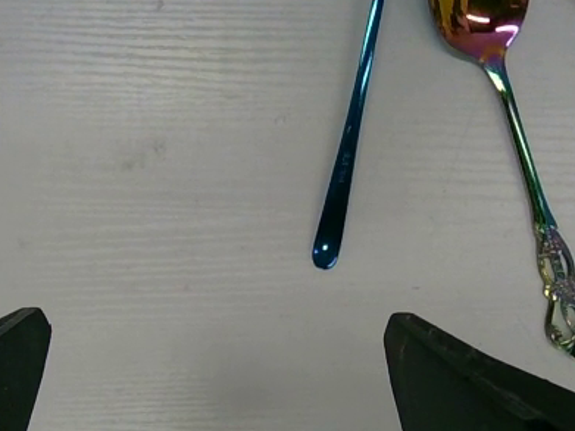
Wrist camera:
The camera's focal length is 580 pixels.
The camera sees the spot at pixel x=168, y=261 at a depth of 253 mm.
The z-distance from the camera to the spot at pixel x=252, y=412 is 259 mm.
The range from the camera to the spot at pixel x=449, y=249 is 259 mm.
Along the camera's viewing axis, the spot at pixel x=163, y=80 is 249 mm out.
